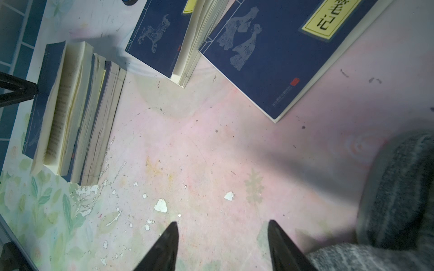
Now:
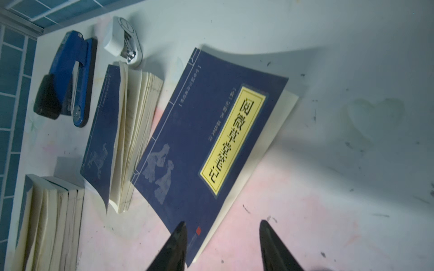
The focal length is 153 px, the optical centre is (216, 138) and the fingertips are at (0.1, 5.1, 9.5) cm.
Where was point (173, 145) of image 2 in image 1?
[263, 8]
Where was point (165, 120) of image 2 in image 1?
out of view
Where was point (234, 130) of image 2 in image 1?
out of view
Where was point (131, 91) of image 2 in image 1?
out of view
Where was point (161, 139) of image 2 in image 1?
[248, 3]
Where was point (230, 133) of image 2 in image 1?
out of view
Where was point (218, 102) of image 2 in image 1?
out of view
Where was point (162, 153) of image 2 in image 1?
[248, 18]
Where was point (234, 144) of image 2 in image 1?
out of view
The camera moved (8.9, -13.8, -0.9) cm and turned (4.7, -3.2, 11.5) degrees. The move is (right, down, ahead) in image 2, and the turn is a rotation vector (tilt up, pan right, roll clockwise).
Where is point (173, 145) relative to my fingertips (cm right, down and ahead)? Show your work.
Match in image 1: (263, 8)
Lens distortion: small
Corrected for the turn = (263, 8) rotated by (-4.7, 3.2, -11.5) degrees = (245, 20)
Shift in y = 20 - 145 = -125 px
Pixels from centre = 20 - 138 = -118 px
Depth = (focal length * move down - pixels from centre * move ahead) / shift = (153 * (-13.8) - (-118) * (-0.9)) / (-125) = (-2111.4 - 106.2) / (-125) = -2217.6 / (-125) = 17.7 cm
Right of the camera = (x - centre x) * depth / focal length = (173 - 216) * 17.7 / 153 = -5.0 cm
Down from the camera = (y - centre y) * depth / focal length = (145 - 138) * 17.7 / 153 = 0.8 cm
From the fingertips = (right, down, depth) - fingertips = (-5.0, 0.8, 17.7) - (0.1, 5.1, 9.5) = (-5.1, -4.3, 8.2) cm
Between the fingers? no
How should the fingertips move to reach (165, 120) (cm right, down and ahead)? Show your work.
Match in image 1: out of view, so can't triangulate
Depth ~ 19.5 cm
Right of the camera ~ -6.6 cm
Down from the camera ~ -2.1 cm
From the fingertips = (right, down, depth) - fingertips = (-6.6, -2.1, 19.5) - (0.1, 5.1, 9.5) = (-6.7, -7.2, 10.0) cm
Between the fingers? no
